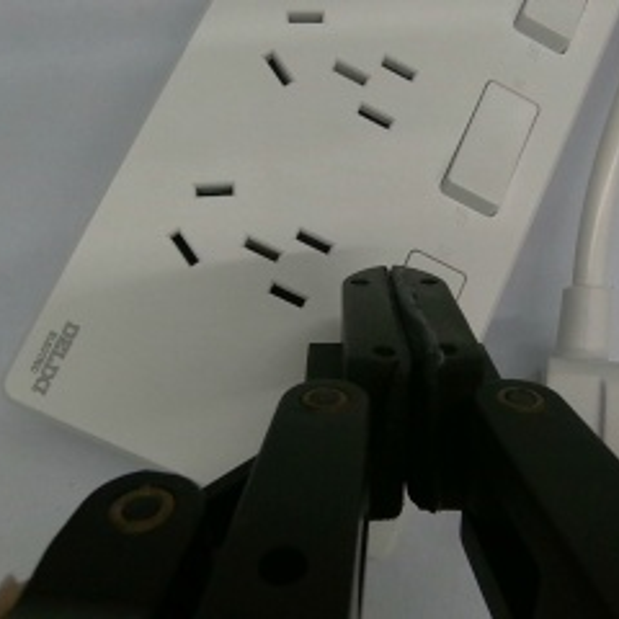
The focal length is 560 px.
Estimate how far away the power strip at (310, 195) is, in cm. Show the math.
Physical size: about 8.3 cm
Edges: (150, 115), (500, 291)
Apparent size = sqrt((500 - 150)^2 + (291 - 115)^2) = 392 px
Depth = focal length * physical size / apparent size = 560 * 8.3 / 392 = 11.9 cm
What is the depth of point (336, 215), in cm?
12.0
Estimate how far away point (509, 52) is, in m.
0.129
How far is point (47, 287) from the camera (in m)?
0.132
